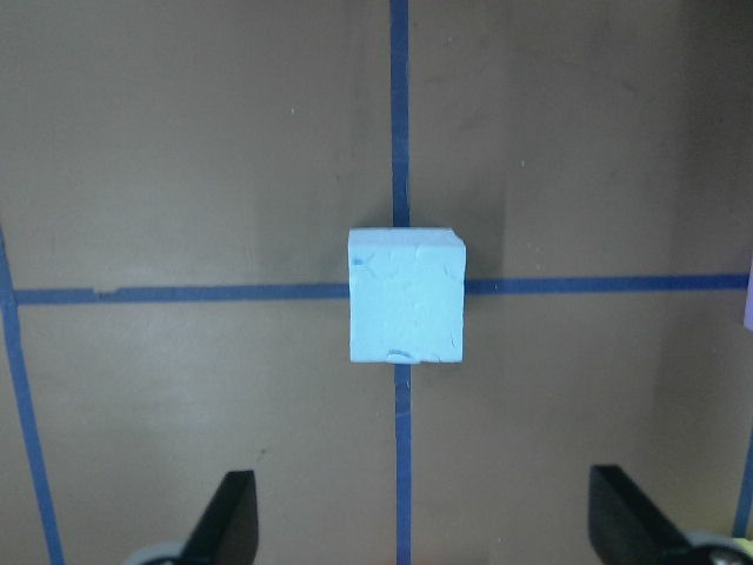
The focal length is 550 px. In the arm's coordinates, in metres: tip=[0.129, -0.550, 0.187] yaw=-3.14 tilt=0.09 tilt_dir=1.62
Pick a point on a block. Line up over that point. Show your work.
Block: pixel (406, 271)
Where the gripper would land: (401, 346)
Gap right in the image ~ 0.003 m
Gap up in the image ~ 0.039 m
Image right, in the arm's axes = (cos(yaw), sin(yaw)) = (cos(-3.14), sin(-3.14)) = (-1.000, -0.002)
Image up, in the arm's axes = (-sin(yaw), cos(yaw)) = (0.002, -1.000)
Move = gap right * image right + gap up * image up = 0.003 * (-1.000, -0.002) + 0.039 * (0.002, -1.000) = (-0.003, -0.039) m
Goal = tip + move = (0.129, -0.550) + (-0.003, -0.039) = (0.126, -0.589) m
Length of the move = sqrt((-0.003)**2 + (-0.039)**2) = 0.039 m
Lined up to begin with (within 0.02 m)? 0.039 >= 0.02, so no
